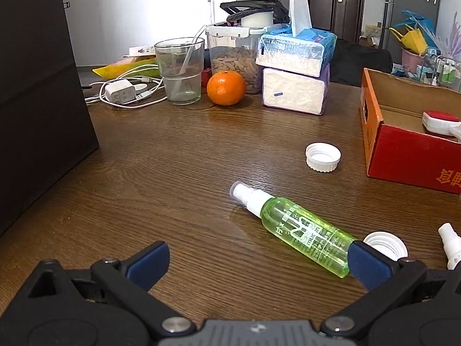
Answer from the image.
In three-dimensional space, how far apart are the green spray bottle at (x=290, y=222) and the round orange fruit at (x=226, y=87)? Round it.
Around 29 centimetres.
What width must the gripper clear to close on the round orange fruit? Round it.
Around 6 centimetres.
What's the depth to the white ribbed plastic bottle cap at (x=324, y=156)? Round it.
Around 32 centimetres.
